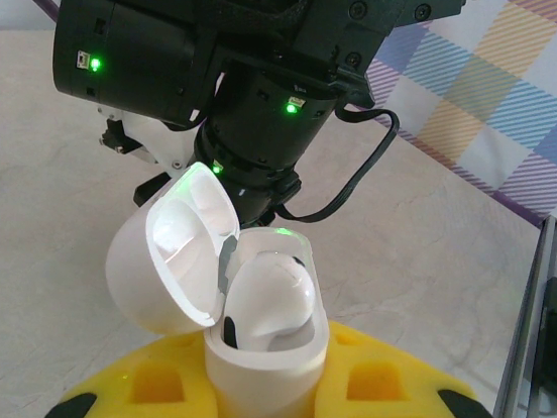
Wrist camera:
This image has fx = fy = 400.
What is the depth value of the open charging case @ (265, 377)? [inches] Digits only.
2.3
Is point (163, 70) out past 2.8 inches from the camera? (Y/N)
Y
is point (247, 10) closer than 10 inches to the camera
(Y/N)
Y
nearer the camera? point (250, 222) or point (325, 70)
point (325, 70)
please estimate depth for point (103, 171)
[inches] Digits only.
15.0
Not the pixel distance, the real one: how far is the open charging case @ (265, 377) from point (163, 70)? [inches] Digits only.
5.4
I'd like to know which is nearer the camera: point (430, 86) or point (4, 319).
point (4, 319)
